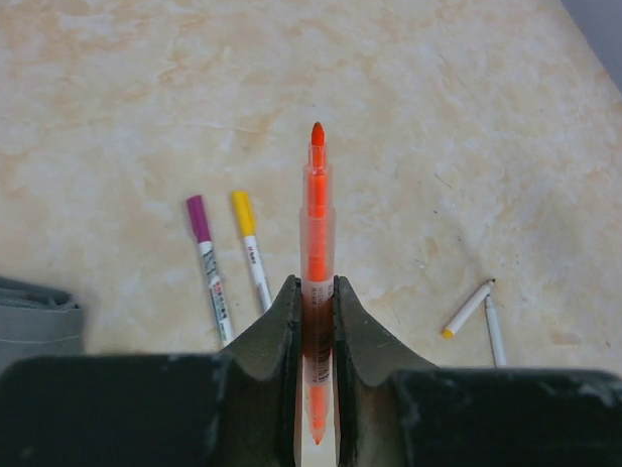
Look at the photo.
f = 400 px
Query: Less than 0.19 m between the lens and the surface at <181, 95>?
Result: no
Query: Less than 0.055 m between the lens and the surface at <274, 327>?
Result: no
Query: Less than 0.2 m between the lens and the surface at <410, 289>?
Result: no
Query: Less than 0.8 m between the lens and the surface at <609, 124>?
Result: yes
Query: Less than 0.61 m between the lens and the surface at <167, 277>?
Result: yes
